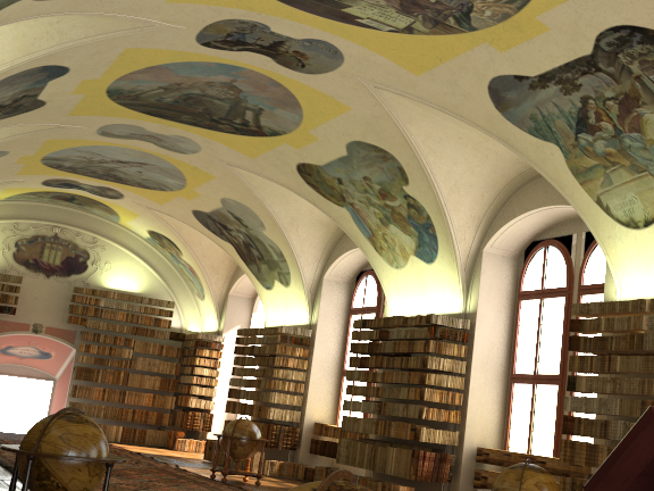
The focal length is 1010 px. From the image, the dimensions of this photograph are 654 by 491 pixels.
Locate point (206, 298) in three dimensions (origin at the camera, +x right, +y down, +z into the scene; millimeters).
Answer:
(-4134, 1796, 34961)

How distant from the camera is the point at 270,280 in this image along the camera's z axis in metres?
29.1

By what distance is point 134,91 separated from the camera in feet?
65.2

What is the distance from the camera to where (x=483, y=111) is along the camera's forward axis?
16.2m

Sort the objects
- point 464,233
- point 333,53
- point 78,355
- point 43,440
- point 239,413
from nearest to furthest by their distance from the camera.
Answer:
point 43,440, point 333,53, point 464,233, point 239,413, point 78,355

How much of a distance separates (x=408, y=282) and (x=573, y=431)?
7.57 metres

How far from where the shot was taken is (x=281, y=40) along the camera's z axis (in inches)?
642

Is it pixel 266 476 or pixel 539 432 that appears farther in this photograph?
pixel 266 476

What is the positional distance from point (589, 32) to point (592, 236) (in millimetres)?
6130

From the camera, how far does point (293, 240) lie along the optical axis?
26.6m

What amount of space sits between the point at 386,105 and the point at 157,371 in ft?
63.1

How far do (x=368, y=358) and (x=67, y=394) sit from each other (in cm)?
1568

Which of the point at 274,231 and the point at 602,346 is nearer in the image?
the point at 602,346

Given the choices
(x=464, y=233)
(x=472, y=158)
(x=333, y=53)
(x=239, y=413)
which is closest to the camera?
(x=333, y=53)

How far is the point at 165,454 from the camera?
100 feet

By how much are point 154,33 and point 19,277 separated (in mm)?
18696

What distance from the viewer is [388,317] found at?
21173 mm

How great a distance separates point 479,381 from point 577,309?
186 inches

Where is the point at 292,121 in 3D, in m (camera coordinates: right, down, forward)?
(-0.69, -2.49, 20.12)

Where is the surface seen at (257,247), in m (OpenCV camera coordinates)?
(-1.96, 0.04, 28.56)

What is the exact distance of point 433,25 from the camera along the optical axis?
14476 mm

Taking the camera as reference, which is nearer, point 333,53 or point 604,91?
point 604,91

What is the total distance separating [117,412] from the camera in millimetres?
33731
